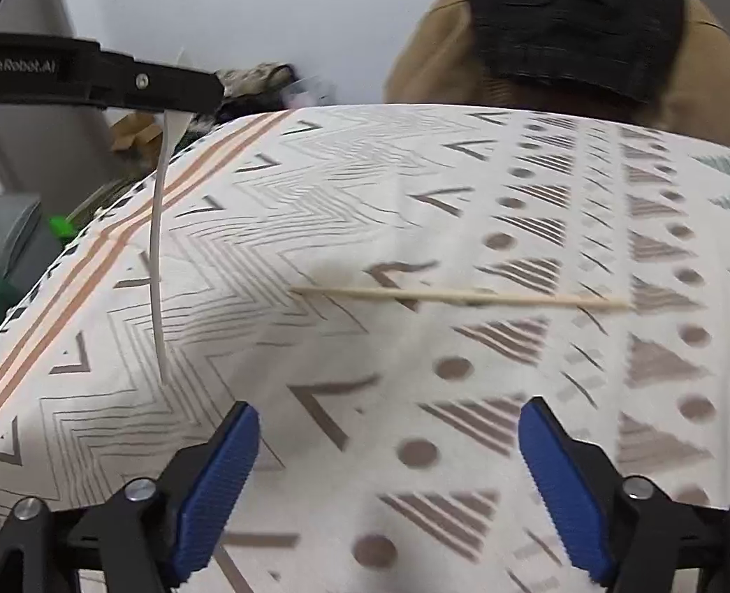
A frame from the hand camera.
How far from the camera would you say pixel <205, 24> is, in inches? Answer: Along the camera's viewing axis, pixel <205, 24> is 66 in out.
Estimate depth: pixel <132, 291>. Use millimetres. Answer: From the viewpoint of this photo, pixel <132, 291> is 291 mm away.
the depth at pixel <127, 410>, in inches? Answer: The range from the camera to pixel <127, 410> is 8 in.
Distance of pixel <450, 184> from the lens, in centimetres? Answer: Pixel <450, 184> lies at roughly 31 cm from the camera.
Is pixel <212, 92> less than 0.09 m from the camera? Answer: nope
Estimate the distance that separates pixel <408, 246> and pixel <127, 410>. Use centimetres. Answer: Between pixel <408, 246> and pixel <127, 410>, the distance is 20 cm.
